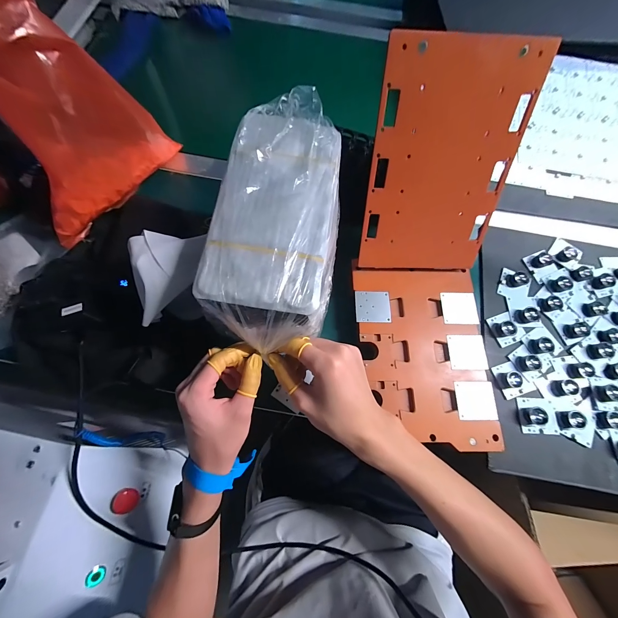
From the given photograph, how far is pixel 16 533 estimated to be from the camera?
31.7 centimetres

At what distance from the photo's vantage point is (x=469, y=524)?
262mm

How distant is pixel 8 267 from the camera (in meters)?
0.38

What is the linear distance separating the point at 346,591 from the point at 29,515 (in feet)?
1.26

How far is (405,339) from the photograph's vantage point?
359mm

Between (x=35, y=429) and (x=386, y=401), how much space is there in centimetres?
47.7

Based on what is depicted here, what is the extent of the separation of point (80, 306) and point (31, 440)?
18.0cm

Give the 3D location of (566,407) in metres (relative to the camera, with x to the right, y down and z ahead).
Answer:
(0.341, 0.131, 0.360)

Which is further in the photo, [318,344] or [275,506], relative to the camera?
[275,506]

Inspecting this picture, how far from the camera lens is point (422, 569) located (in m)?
0.39

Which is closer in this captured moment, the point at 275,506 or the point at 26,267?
the point at 26,267

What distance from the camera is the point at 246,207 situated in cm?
23.9

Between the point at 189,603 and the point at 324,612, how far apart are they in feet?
0.48

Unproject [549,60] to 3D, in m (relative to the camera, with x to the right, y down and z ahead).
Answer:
(0.225, -0.233, 0.255)

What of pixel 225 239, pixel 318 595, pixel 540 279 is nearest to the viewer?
pixel 225 239

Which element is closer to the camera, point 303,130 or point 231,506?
point 303,130

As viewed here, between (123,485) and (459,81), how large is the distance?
2.067 ft

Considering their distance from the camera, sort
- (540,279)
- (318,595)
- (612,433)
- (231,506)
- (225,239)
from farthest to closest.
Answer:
(231,506) → (540,279) → (612,433) → (318,595) → (225,239)

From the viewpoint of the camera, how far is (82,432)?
1.071 feet

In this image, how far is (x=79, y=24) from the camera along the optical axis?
1.945 feet

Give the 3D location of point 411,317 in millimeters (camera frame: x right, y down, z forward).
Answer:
(139, 11, 370)

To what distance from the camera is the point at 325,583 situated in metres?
0.33

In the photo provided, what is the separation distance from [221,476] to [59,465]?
0.23 metres
